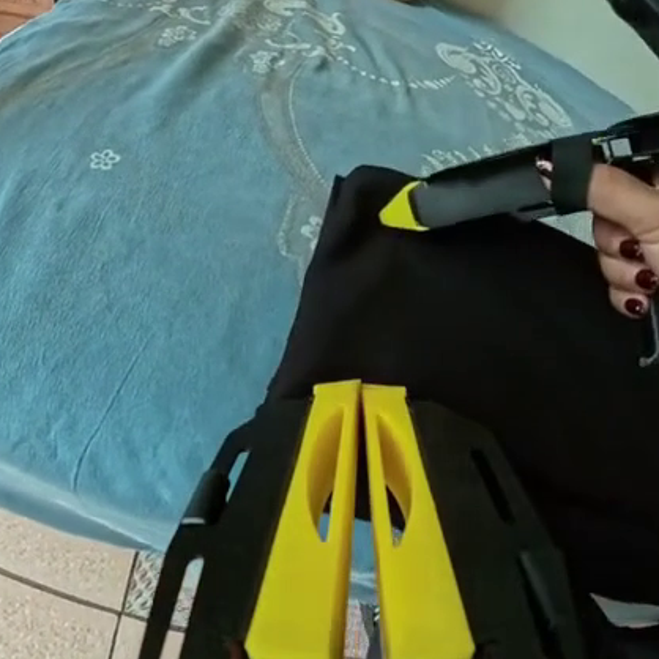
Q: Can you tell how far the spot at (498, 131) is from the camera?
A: ~69.4 cm.
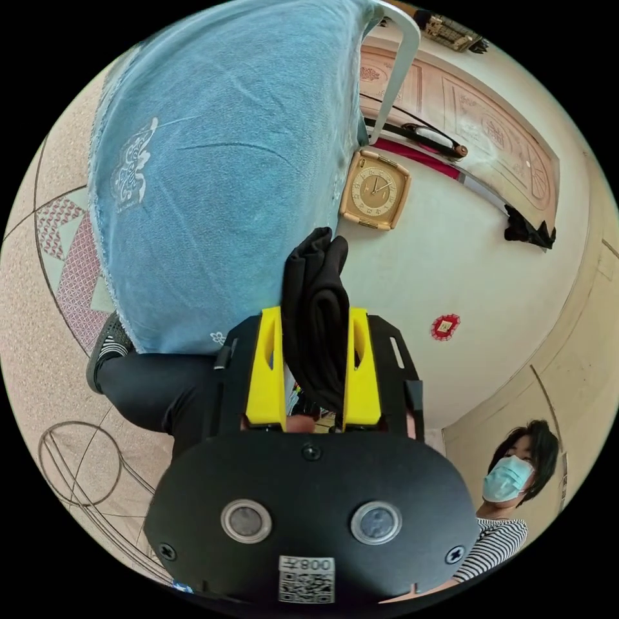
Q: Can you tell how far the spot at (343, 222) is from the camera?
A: ~133.6 cm.
